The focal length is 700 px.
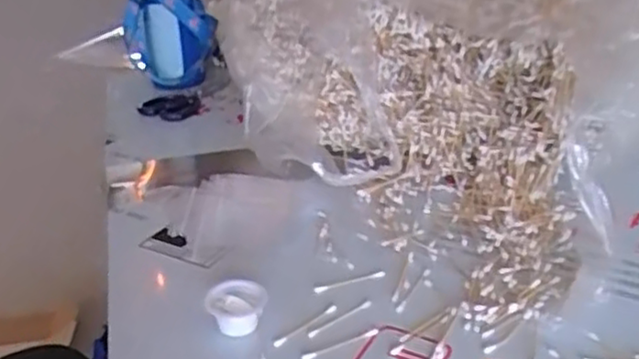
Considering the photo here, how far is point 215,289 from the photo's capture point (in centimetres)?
62.4

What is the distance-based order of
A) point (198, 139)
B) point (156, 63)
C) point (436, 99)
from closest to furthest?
1. point (436, 99)
2. point (198, 139)
3. point (156, 63)

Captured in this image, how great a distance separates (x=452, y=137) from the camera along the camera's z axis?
0.825 m

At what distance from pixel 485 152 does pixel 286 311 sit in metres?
0.316

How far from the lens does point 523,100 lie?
79.6 cm

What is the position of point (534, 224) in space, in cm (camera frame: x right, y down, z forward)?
(22.4, 4.7, 71.9)

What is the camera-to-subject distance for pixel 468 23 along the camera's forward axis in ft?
2.629

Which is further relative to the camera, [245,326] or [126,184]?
[126,184]

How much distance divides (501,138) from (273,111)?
0.296m

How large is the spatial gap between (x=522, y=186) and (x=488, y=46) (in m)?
0.166

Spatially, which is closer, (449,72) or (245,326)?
(245,326)

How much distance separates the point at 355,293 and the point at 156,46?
0.670 metres

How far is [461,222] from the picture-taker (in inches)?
29.62

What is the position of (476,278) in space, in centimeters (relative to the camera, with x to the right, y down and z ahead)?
(15.0, 9.5, 66.5)

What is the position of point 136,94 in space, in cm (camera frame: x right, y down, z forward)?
(-31.0, -14.4, 118.3)

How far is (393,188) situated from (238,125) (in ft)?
0.974

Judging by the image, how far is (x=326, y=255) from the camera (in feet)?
2.321

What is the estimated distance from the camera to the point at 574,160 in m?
0.608

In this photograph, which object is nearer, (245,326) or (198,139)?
(245,326)

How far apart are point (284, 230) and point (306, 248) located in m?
0.042

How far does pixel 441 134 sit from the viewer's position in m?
0.812

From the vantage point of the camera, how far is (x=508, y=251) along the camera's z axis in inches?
27.31

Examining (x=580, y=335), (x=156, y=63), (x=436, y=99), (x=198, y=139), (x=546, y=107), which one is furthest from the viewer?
(x=156, y=63)
